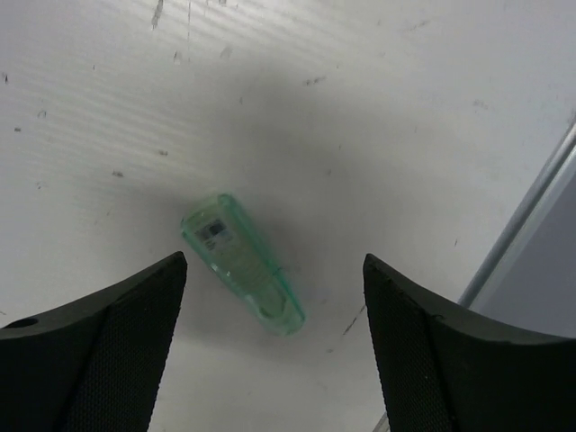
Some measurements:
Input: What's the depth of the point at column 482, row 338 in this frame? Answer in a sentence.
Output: I'd estimate 62 mm.
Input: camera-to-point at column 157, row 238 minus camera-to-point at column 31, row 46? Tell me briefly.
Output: Something like 37 mm.
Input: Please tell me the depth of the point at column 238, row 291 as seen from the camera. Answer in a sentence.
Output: I'd say 171 mm.
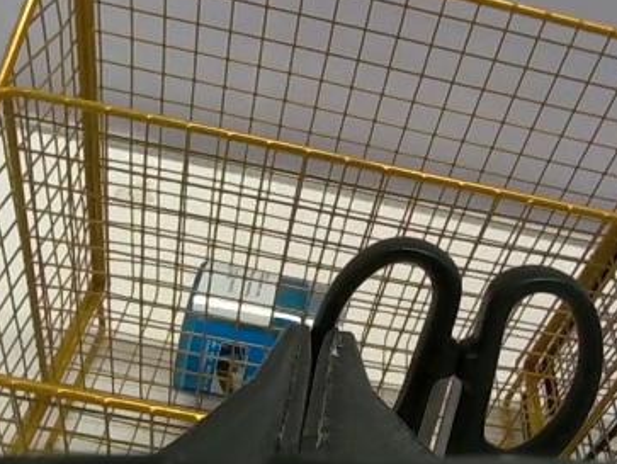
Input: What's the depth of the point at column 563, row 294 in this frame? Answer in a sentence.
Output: I'd estimate 138 mm.
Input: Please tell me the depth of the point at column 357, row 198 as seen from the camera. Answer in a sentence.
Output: I'd say 532 mm.
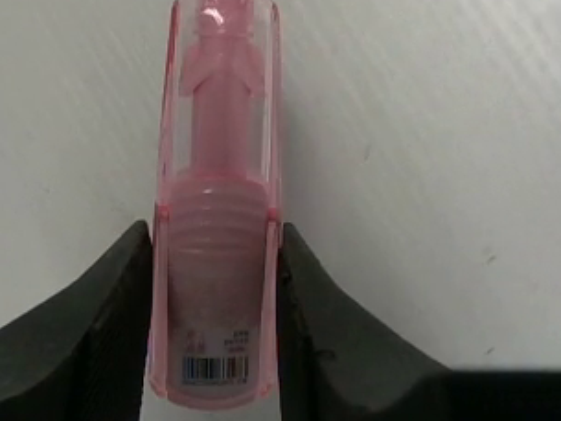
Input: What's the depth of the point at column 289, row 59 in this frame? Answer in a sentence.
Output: I'd estimate 212 mm.
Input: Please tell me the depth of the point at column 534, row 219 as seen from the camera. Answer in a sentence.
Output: I'd say 210 mm.
